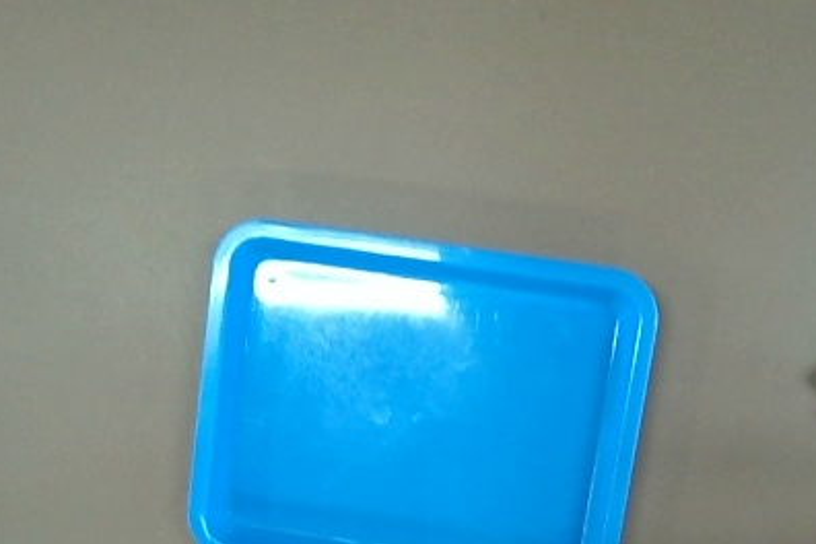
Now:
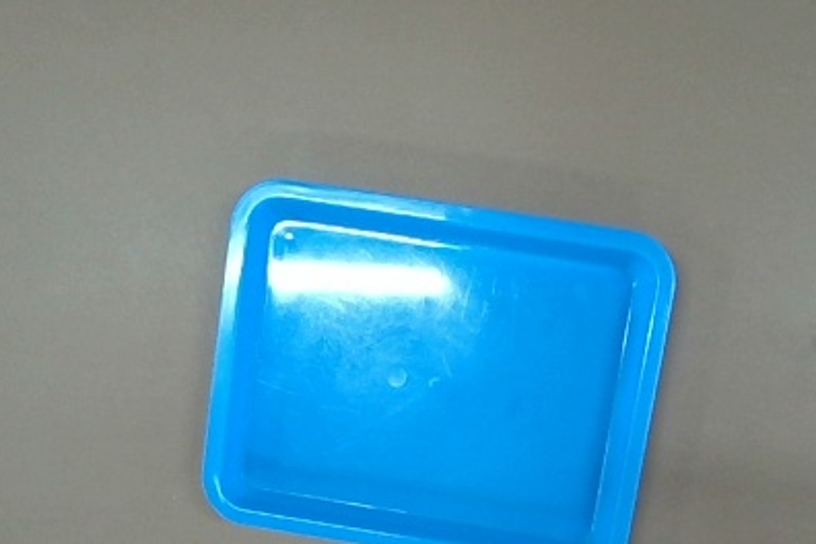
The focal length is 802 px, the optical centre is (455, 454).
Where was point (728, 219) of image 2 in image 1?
[712, 254]
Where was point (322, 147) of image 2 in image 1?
[304, 185]
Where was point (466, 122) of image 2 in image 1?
[448, 159]
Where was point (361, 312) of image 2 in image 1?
[345, 348]
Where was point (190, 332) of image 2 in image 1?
[175, 370]
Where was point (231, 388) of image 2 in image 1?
[216, 426]
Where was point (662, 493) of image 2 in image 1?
[648, 528]
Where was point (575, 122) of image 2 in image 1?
[557, 158]
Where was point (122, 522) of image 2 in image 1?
out of view
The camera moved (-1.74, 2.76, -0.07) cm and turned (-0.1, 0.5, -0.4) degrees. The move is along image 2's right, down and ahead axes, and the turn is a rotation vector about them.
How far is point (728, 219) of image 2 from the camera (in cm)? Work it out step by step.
Same point in image 1: (712, 254)
Lens distortion: small
With the camera's turn undone = (712, 254) rotated by (0.1, -0.5, 0.4) degrees = (706, 255)
Shift in y = 255 - 219 = 36 px
Pixels from centre = 255 - 454 = -199 px
Depth = (focal length · move down - pixels from centre · move ahead) / shift = (802 · 2.76 - (-199) · (-0.07)) / 36 = (2213.52 - 13.93) / 36 = 2199.59 / 36 = 61.1 cm
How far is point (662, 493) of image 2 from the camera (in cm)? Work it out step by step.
Same point in image 1: (648, 528)
Lens distortion: small
With the camera's turn undone = (648, 528) rotated by (0.1, -0.5, 0.4) degrees = (640, 528)
Shift in y = 528 - 493 = 35 px
Pixels from centre = 528 - 454 = 74 px
Depth = (focal length · move down - pixels from centre · move ahead) / shift = (802 · 2.76 - 74 · (-0.07)) / 35 = (2213.52 - (-5.18)) / 35 = 2218.7 / 35 = 63.4 cm
